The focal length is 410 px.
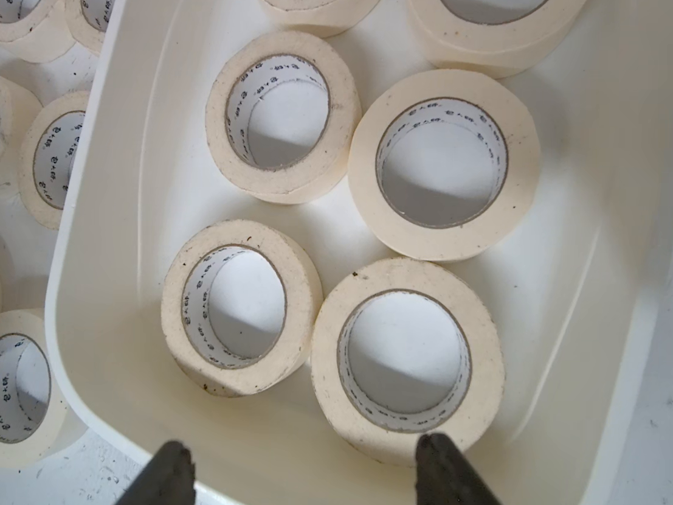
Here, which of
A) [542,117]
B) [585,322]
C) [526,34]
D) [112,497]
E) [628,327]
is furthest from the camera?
[112,497]

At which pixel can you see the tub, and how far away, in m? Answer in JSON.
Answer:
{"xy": [405, 362], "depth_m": 0.297}

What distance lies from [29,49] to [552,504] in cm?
51.3

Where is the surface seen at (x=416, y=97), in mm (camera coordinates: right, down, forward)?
(51, -96, 275)

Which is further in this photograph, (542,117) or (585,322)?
(542,117)

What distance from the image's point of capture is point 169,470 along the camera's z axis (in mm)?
81

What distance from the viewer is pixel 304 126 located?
0.324m

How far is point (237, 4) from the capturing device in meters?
0.335

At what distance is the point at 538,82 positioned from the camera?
297mm

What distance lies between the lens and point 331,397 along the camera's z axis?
10.44 inches

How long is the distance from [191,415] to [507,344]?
21.6 cm

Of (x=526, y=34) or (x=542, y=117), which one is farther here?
(x=542, y=117)

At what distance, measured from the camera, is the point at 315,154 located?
282mm

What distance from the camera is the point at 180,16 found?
12.14 inches

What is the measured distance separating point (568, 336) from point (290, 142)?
0.738 feet

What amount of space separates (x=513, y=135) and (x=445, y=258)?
3.19 inches

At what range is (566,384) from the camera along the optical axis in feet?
0.797

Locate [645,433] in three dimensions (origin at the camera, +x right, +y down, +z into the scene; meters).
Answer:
(0.185, 0.102, 0.275)
